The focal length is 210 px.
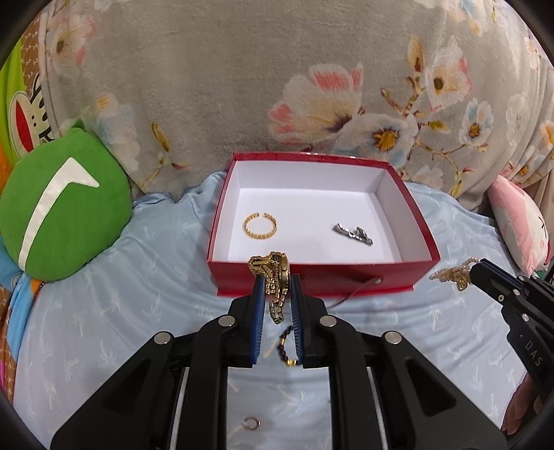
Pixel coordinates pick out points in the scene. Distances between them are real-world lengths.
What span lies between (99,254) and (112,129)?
25.9 centimetres

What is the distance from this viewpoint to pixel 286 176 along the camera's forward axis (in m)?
0.44

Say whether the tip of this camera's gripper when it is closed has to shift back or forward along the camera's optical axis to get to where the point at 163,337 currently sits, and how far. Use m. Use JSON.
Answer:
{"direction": "back", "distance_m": 0.066}

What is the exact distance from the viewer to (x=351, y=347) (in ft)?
0.20

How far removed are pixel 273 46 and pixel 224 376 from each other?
0.39 m

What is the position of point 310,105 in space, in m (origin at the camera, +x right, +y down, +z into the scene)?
(0.062, -0.222, 0.348)

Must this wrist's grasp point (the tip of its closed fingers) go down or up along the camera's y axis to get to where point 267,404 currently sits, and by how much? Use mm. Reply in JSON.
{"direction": "down", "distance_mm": 172}

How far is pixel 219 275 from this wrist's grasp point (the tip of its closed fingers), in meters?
0.15

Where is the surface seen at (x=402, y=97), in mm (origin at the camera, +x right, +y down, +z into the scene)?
(256, -260, 324)

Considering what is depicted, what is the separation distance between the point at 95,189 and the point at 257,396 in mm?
455

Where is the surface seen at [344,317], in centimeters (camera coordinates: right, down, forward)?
(9.6, 13.2, 27.3)

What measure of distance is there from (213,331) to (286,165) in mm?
382

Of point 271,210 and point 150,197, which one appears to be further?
point 150,197

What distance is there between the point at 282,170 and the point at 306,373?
0.36m

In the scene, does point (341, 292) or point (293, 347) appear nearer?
point (293, 347)

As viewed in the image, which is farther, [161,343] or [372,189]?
[372,189]

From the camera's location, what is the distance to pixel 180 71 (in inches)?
10.41

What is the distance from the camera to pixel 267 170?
1.394ft

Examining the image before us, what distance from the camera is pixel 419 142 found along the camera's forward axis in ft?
1.36

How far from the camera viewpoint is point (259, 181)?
44.6cm

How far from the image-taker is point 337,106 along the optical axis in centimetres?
35.0

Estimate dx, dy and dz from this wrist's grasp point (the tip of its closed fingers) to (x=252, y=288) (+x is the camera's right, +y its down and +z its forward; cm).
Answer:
(-3.4, 5.3, 15.3)

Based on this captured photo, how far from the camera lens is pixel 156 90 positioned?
27.8cm

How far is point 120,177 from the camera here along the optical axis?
369mm

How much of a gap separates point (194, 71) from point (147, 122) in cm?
13.6

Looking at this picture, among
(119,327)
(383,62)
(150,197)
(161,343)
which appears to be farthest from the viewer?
(150,197)

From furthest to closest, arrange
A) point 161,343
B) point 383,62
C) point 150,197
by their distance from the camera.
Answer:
point 150,197, point 383,62, point 161,343
